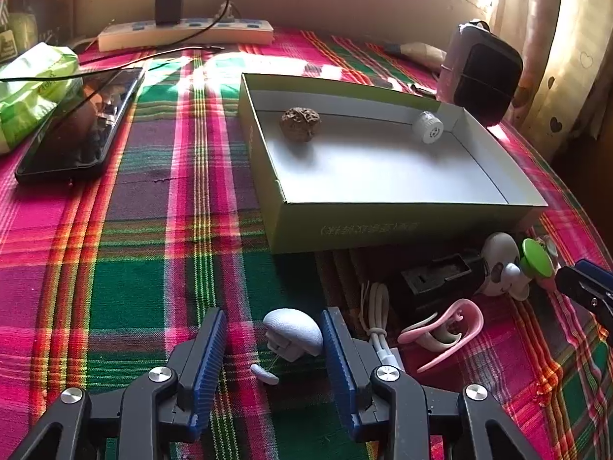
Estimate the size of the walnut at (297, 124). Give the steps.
True size ≈ 2.7 cm
Edge pixels: (280, 124), (319, 124)
Apparent size = 319 - 280 = 39 px
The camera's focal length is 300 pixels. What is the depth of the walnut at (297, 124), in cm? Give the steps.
Distance from the camera = focal length × true size / apparent size = 300 × 2.7 / 39 = 20.8 cm
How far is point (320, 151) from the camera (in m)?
0.213
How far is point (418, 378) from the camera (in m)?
0.121
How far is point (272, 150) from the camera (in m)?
0.204
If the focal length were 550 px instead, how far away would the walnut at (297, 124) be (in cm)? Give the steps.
Distance from the camera = focal length × true size / apparent size = 550 × 2.7 / 39 = 38.1 cm
